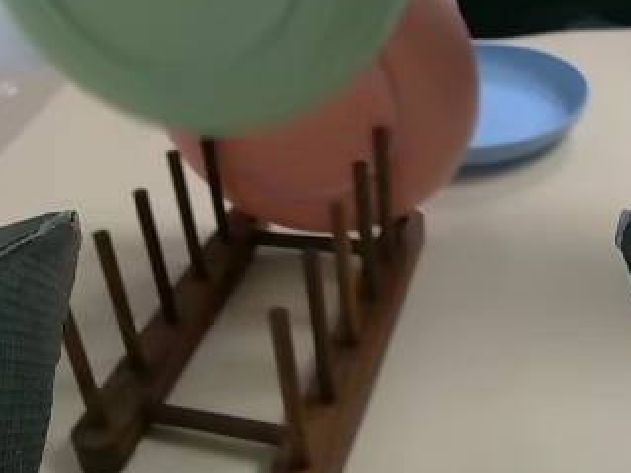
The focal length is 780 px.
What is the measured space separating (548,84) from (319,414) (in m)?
0.390

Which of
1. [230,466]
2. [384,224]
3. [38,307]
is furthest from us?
[384,224]

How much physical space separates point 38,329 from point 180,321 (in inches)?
12.52

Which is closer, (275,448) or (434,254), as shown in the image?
(275,448)

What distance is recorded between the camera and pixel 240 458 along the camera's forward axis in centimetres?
34.3

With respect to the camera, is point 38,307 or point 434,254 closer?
point 38,307

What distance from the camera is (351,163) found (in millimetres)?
414

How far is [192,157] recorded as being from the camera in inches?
17.59

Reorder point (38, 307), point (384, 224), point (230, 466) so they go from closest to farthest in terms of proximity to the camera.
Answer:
point (38, 307) → point (230, 466) → point (384, 224)

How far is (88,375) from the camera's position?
33.0 cm

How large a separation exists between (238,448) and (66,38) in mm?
189

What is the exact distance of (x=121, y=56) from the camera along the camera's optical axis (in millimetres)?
307

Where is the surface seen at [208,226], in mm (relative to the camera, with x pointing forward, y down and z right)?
(494, -6, -68)

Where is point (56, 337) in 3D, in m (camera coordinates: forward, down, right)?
(0.092, 0.012, -0.031)

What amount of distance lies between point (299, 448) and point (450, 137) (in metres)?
0.176

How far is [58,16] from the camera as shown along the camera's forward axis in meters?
0.297

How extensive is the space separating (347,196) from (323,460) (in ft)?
0.517

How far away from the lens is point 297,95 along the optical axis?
30.8 cm

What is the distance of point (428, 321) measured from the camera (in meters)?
0.408

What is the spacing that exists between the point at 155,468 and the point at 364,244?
0.499ft

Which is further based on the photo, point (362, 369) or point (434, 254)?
point (434, 254)

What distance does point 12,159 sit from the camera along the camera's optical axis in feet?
2.039

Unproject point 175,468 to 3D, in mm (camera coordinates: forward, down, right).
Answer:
(342, 99, -60)
